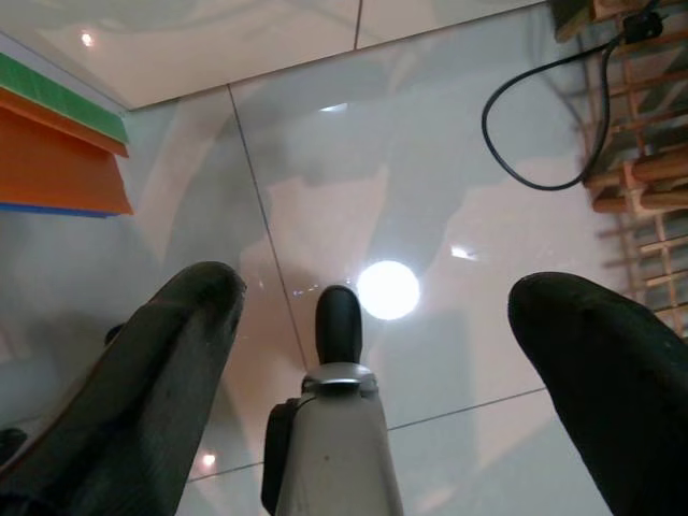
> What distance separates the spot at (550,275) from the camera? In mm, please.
about 92 mm
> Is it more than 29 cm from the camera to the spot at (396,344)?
yep
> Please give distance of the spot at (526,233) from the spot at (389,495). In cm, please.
about 49.8 cm
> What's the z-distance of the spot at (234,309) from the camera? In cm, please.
about 9.9 cm
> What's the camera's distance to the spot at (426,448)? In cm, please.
about 65.4 cm
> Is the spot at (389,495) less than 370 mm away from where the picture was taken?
yep
